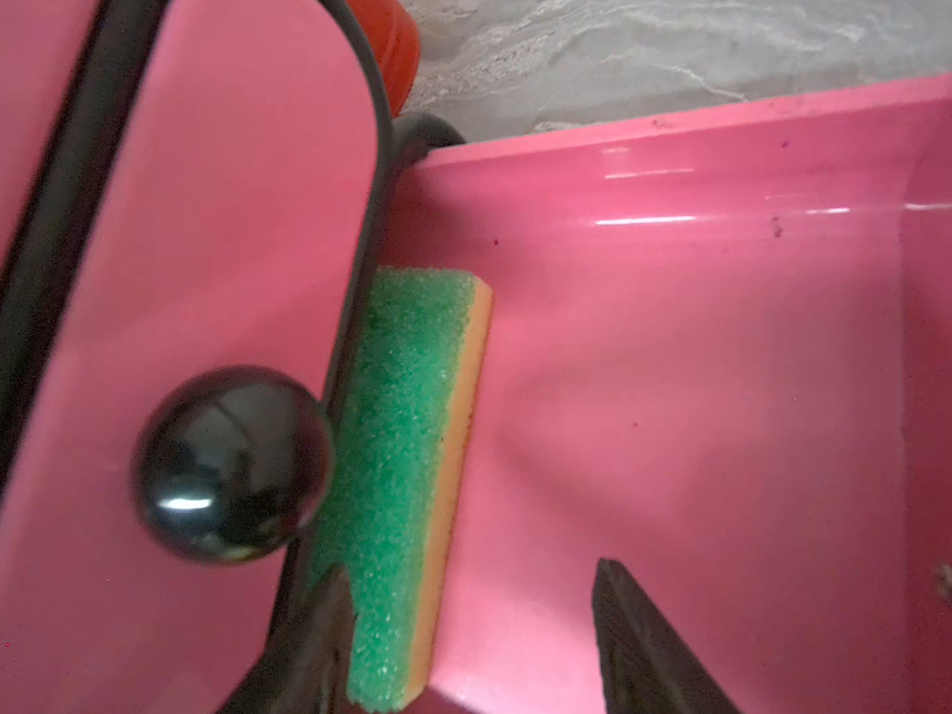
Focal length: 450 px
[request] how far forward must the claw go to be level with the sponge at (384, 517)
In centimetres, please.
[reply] approx. 3.3 cm
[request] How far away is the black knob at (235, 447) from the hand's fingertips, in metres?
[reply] approx. 0.056 m
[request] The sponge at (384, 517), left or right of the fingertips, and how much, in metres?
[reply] 0.028 m left
